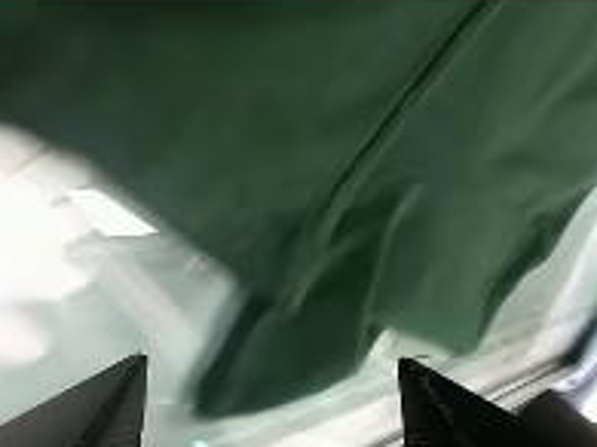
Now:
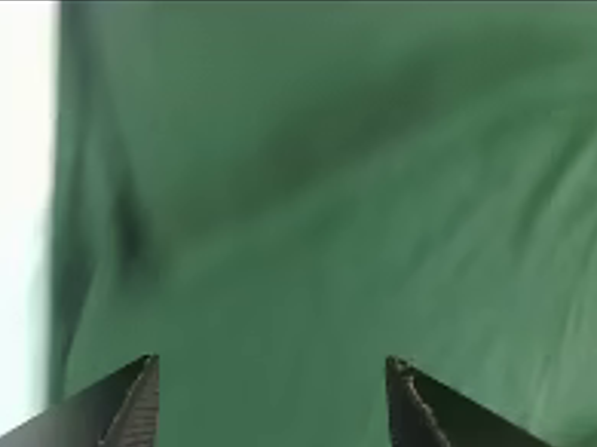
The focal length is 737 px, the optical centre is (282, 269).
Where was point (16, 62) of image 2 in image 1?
out of view
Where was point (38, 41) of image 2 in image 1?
out of view
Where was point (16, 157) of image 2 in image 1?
out of view
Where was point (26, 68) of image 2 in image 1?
out of view
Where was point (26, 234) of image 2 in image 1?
out of view
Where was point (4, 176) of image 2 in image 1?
out of view
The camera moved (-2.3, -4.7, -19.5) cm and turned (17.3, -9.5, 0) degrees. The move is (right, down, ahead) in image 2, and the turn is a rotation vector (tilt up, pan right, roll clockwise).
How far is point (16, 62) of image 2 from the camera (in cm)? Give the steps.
Same point in image 1: out of view, so can't triangulate
Depth ≈ 24.3 cm
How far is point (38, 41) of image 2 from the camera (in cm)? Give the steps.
Same point in image 1: out of view, so can't triangulate
Depth ≈ 24.4 cm
